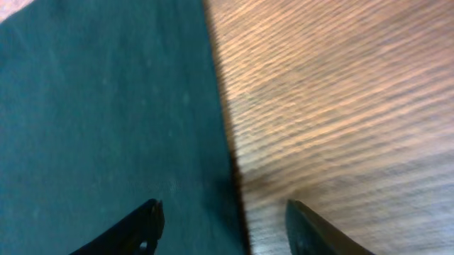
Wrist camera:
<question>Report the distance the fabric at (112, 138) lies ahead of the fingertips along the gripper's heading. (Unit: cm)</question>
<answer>6.2</answer>
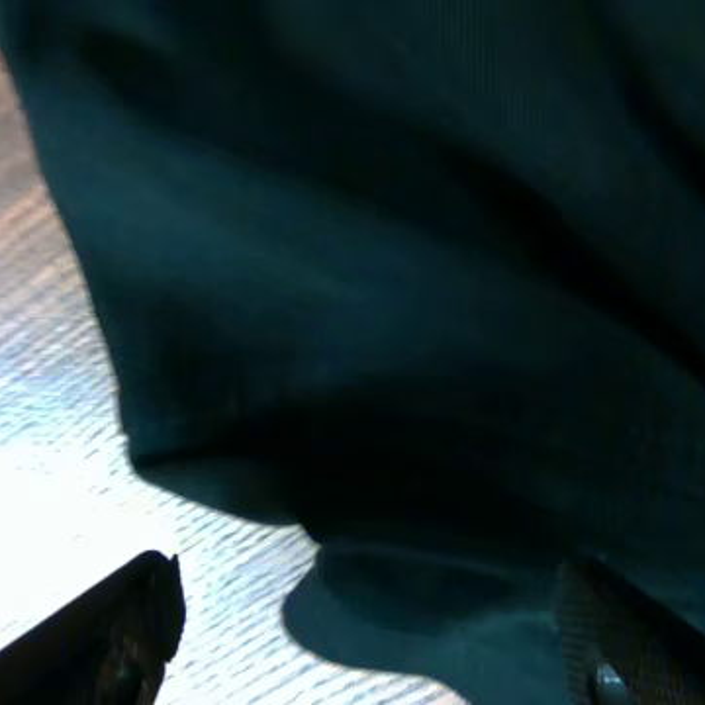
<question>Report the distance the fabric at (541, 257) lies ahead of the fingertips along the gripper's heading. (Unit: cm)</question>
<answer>4.7</answer>
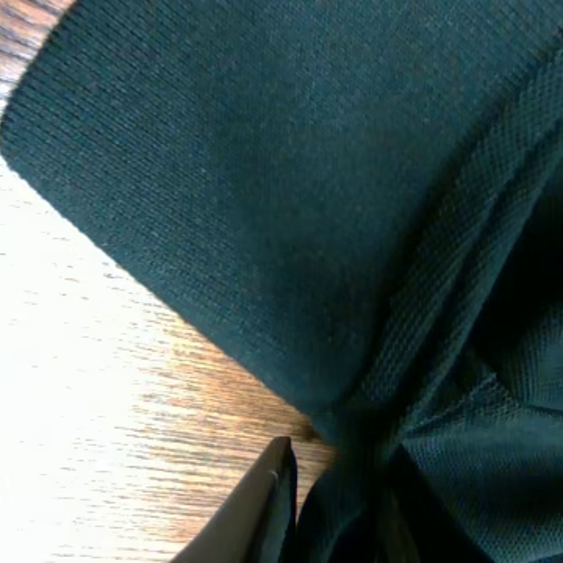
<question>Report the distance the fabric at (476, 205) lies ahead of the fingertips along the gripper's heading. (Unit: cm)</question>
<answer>1.8</answer>
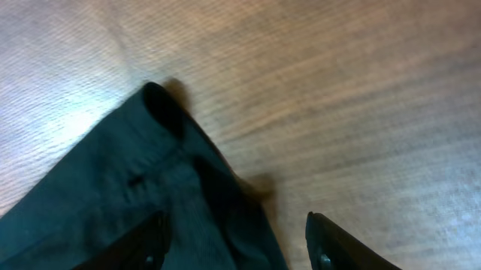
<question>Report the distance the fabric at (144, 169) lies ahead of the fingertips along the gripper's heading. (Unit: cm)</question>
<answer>4.4</answer>
